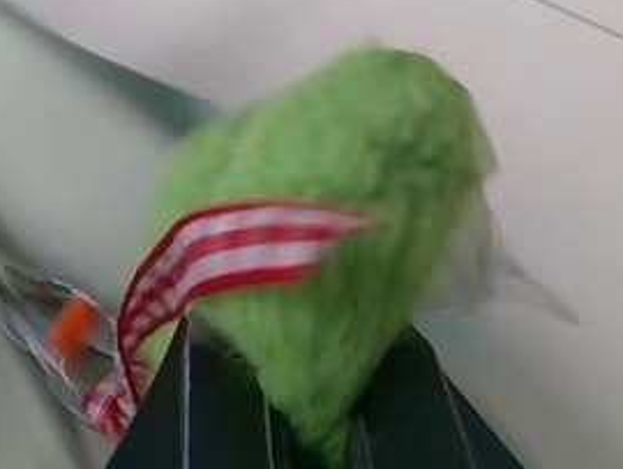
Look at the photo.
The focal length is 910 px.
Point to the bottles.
I can't find the bottles in this picture.

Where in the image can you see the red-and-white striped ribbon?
x=245, y=255

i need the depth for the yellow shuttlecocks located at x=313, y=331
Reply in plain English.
This photo doesn't show any yellow shuttlecocks.

